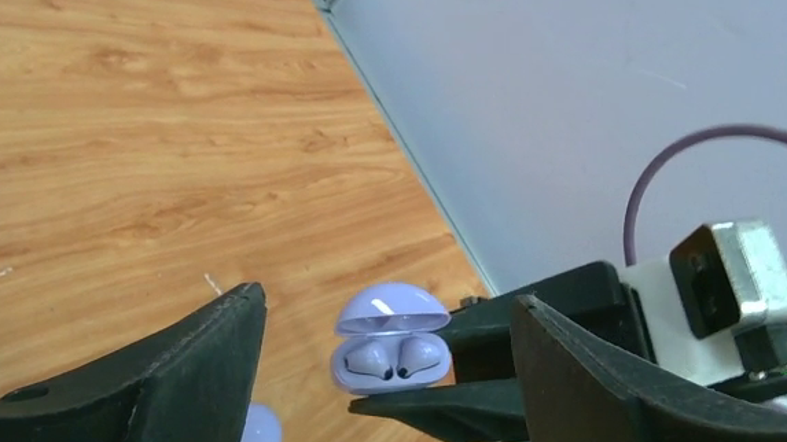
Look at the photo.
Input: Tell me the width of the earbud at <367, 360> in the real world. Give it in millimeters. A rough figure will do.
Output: 18 millimetres.
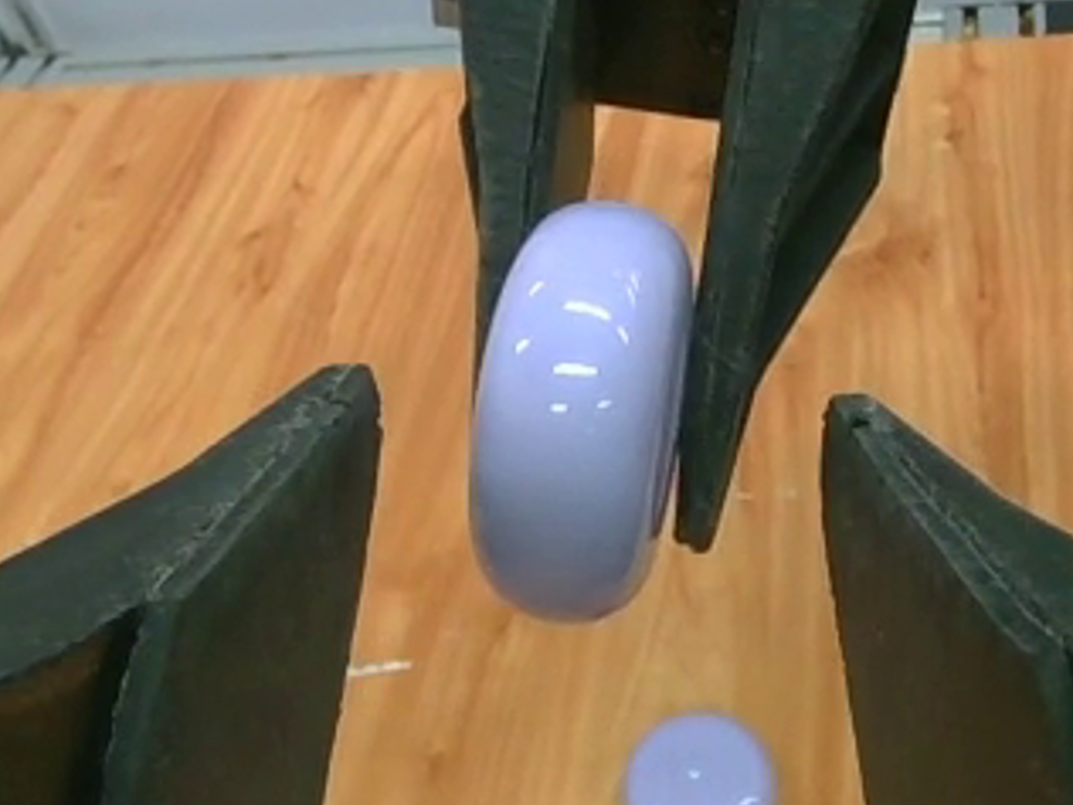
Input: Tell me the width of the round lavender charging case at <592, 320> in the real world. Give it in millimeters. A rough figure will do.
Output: 22 millimetres.
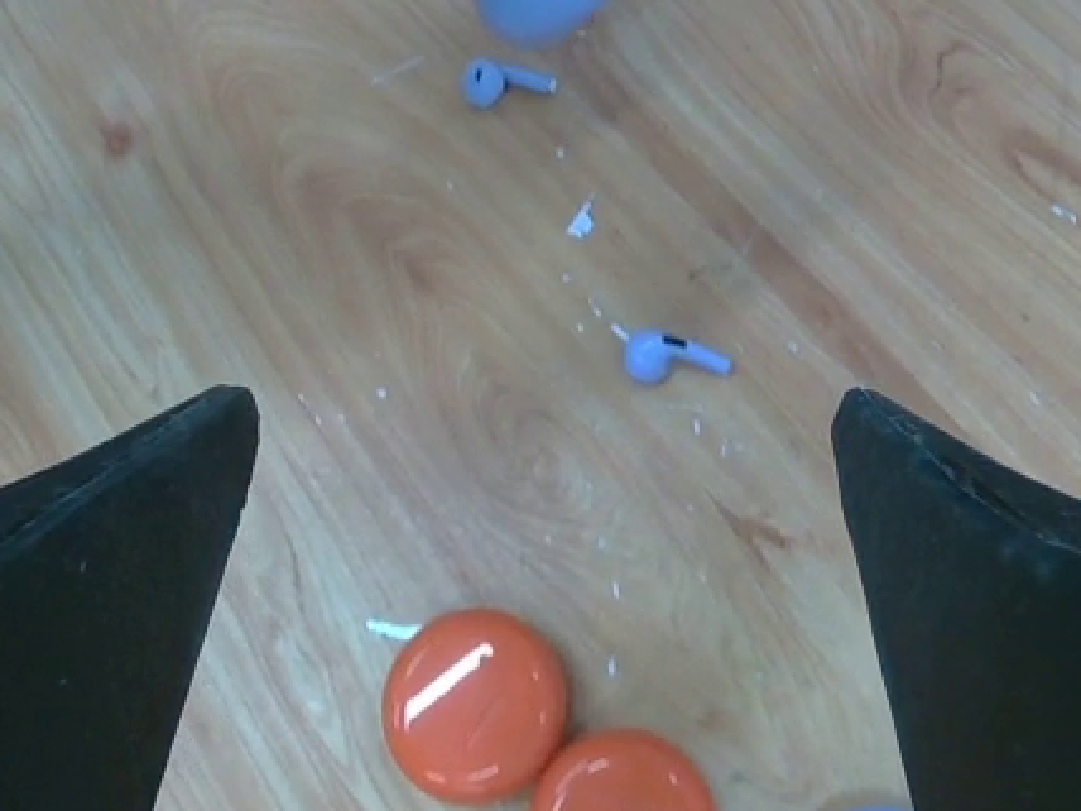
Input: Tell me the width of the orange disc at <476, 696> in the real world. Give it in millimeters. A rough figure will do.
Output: 49 millimetres.
